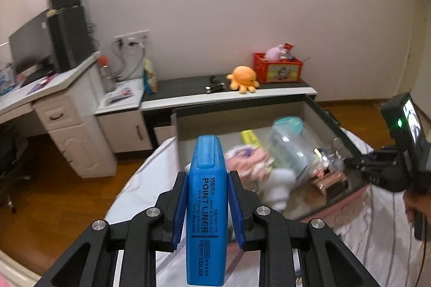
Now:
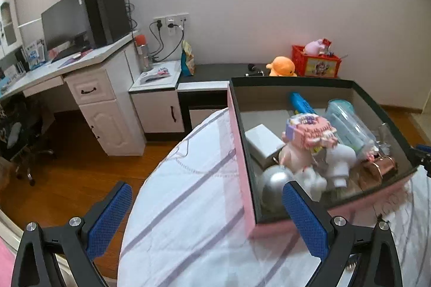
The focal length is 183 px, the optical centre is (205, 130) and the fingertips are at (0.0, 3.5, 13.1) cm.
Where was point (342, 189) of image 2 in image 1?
[282, 210]
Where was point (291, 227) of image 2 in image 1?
[235, 248]
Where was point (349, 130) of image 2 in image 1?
[291, 152]
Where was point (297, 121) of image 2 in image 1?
[232, 154]
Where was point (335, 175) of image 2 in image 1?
[273, 199]
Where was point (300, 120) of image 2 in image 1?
[237, 152]
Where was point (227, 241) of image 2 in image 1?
[177, 261]
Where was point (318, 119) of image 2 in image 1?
[256, 150]
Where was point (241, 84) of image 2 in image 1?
[185, 114]
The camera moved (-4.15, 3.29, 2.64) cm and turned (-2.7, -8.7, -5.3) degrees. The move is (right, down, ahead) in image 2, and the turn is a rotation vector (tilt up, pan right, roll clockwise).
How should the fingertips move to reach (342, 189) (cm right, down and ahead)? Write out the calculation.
Same point in image 1: (282, 210)
Lens distortion: too large to triangulate
Estimated depth ≈ 15.9 cm
Right of the camera ≈ 15.9 cm
Down from the camera ≈ 6.8 cm
Offset = (right, down, depth) - fingertips = (15.9, 6.8, 15.9) - (0.0, 3.5, 13.1) = (15.9, 3.3, 2.8) cm
Between the fingers? no
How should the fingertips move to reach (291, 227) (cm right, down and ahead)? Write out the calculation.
Same point in image 1: (235, 248)
Lens distortion: too large to triangulate
Estimated depth ≈ 14.2 cm
Right of the camera ≈ 8.2 cm
Down from the camera ≈ 9.3 cm
Offset = (right, down, depth) - fingertips = (8.2, 9.3, 14.2) - (0.0, 3.5, 13.1) = (8.2, 5.8, 1.1) cm
Between the fingers? no
